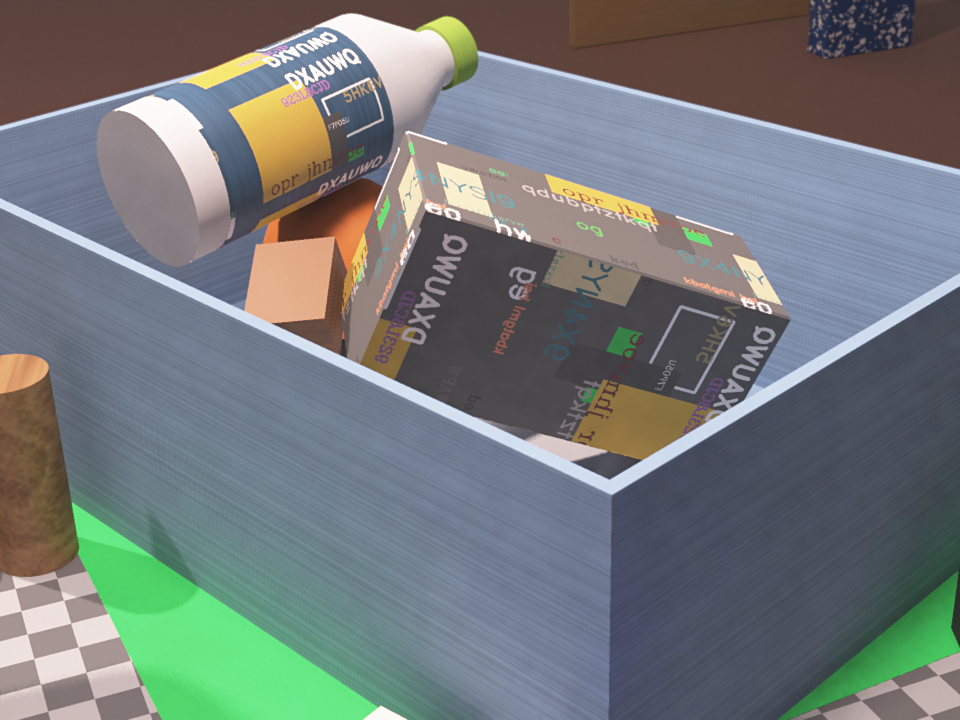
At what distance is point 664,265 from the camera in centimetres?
53.9

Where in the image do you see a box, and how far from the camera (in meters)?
[554, 303], 0.527 meters

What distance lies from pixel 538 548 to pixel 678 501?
0.04 m

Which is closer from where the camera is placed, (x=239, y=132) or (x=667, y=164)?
(x=239, y=132)

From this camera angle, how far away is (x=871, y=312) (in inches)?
24.25

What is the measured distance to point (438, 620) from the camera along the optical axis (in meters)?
0.45

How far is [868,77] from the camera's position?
3185 millimetres

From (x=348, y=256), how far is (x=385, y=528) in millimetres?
218

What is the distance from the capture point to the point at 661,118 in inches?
25.97

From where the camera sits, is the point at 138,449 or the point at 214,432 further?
the point at 138,449

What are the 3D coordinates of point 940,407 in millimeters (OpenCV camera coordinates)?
(149, 15, 497)

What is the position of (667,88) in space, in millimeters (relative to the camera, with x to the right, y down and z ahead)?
(384, -556, 3154)

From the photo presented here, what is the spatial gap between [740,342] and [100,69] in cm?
305.8

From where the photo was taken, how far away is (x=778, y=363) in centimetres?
66.0

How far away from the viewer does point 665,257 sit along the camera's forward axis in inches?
21.48

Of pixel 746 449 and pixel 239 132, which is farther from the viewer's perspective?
pixel 239 132

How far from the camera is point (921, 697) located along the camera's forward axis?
0.49 metres

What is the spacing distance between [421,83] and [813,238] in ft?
0.57
